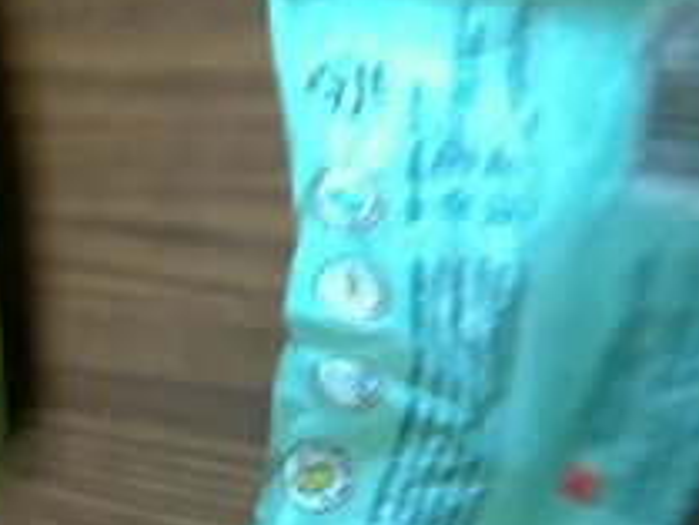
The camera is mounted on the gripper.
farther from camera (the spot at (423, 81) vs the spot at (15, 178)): the spot at (15, 178)
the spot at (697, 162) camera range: 16 cm
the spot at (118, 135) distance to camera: 22 cm
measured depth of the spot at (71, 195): 22 cm
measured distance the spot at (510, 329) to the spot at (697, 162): 4 cm
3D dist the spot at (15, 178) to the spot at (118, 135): 3 cm
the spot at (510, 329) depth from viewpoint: 18 cm
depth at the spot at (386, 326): 18 cm
